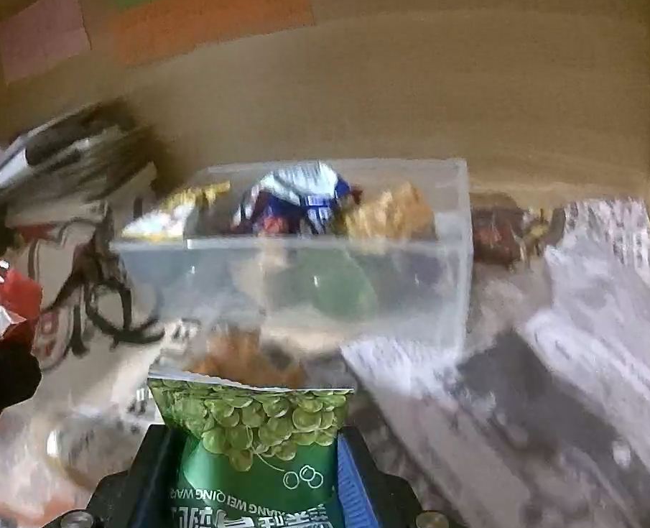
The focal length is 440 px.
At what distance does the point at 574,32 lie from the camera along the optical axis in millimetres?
306

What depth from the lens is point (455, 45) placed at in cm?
34.4

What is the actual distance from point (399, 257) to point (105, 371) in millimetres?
225

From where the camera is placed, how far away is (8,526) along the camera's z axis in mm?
169

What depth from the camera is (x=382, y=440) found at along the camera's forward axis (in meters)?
0.218

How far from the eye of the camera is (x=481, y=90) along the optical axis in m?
0.361

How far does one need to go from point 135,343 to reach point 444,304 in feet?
0.756

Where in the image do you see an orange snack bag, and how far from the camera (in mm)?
(249, 358), 248 mm

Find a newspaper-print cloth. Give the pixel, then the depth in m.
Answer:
[587,401], 0.217 m

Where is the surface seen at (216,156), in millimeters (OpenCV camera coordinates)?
(-110, -114, 446)

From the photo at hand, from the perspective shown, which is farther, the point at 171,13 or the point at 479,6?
the point at 171,13

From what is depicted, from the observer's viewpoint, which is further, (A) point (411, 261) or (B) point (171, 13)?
(B) point (171, 13)

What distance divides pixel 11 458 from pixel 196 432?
0.221 metres

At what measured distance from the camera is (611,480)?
0.163m

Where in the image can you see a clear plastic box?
[299,279]

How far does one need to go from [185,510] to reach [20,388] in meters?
0.076

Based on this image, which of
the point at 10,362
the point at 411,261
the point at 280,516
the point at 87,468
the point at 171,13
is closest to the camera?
the point at 280,516

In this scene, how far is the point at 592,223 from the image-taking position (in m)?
0.372

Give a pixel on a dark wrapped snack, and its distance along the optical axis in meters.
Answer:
(500, 229), 0.391 meters

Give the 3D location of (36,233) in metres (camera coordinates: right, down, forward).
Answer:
(-0.307, -0.043, 0.405)

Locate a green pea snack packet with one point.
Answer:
[256,495]

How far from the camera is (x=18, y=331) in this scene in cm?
11.7
